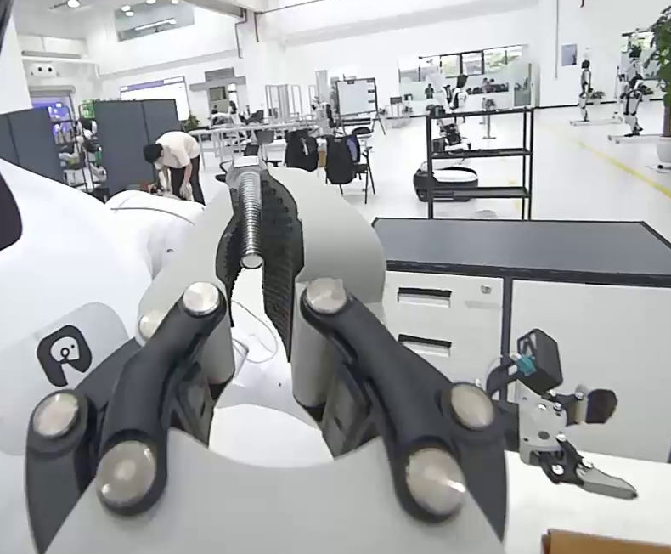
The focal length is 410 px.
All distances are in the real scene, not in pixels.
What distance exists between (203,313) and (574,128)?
7.075 meters

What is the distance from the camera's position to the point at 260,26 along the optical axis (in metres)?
6.385

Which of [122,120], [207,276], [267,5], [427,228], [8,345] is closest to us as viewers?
[207,276]

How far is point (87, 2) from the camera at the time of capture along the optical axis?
5.139 meters

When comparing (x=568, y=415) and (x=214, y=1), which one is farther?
(x=214, y=1)

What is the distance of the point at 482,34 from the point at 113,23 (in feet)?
19.332

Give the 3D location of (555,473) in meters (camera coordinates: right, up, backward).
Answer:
(0.238, -0.213, -0.503)

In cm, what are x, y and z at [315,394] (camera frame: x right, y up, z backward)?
(-0.5, -2.7, -10.0)

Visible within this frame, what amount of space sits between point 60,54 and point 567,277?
7.208m

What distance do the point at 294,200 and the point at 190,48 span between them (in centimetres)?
715.0

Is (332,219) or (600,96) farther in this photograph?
(600,96)

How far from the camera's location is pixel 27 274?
24.4 centimetres

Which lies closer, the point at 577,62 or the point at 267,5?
the point at 577,62

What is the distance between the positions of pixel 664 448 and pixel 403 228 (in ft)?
2.591

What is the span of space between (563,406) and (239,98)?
21.843 feet

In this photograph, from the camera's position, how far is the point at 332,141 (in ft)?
13.526

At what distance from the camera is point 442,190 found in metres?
3.308

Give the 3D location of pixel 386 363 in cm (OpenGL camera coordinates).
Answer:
(0.9, -1.6, -8.1)

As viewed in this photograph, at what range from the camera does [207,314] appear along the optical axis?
0.279 feet

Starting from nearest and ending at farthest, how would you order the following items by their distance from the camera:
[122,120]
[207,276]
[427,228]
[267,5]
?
[207,276] < [427,228] < [122,120] < [267,5]

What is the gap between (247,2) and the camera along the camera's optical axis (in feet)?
19.641

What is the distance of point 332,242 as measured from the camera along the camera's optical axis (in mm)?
102

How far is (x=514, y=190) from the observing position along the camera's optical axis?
300.5 centimetres
